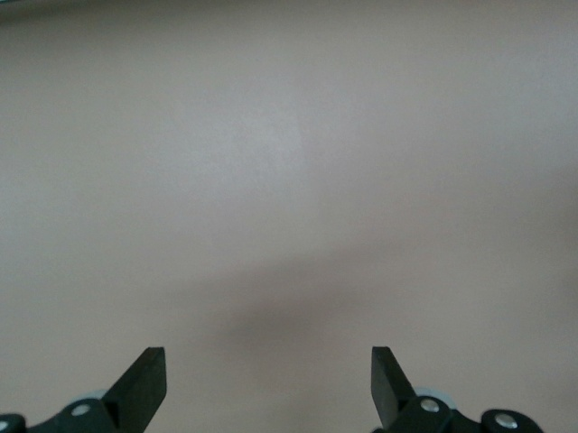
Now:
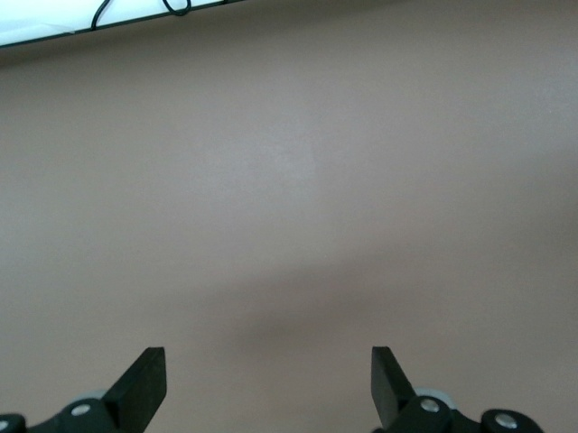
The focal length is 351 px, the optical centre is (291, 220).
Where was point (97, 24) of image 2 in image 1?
out of view
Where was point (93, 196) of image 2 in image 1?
[72, 170]
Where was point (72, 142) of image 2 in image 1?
[49, 113]
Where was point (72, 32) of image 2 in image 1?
out of view
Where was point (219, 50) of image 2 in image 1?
[202, 19]
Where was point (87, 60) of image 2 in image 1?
[62, 26]
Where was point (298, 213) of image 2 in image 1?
[284, 188]
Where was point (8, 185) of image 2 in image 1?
out of view
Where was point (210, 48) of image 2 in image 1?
[193, 16]
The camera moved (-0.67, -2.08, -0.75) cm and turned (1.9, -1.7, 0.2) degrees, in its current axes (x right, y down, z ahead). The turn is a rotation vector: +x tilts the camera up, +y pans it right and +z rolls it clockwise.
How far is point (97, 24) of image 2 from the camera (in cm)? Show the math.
In image 1: out of view, so can't triangulate
Depth ≈ 53.8 cm
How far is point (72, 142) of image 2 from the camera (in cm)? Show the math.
In image 1: (49, 113)
Lens distortion: small
With the camera's turn undone = (49, 113) rotated by (-1.9, 1.7, -0.2) degrees = (66, 128)
Parallax in y = 128 − 142 = -14 px
Pixels from centre = 128 − 220 = -92 px
Depth = (focal length × move down − pixels from centre × move ahead) / parallax = (351 × (-2.08) − (-92) × (-0.75)) / (-14) = (-730.08 − 69) / (-14) = -799.08 / (-14) = 57.1 cm
